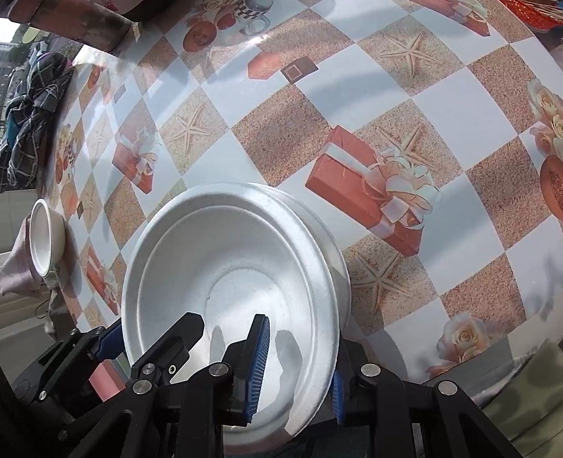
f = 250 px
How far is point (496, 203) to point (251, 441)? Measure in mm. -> Roughly 207 mm
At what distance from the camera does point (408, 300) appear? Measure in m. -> Roughly 0.160 m
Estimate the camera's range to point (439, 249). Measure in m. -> Roughly 0.151 m
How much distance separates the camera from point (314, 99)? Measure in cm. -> Roughly 17.4 cm
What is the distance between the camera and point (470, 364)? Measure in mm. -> Roughly 139 mm
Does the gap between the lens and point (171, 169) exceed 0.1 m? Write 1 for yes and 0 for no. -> 1
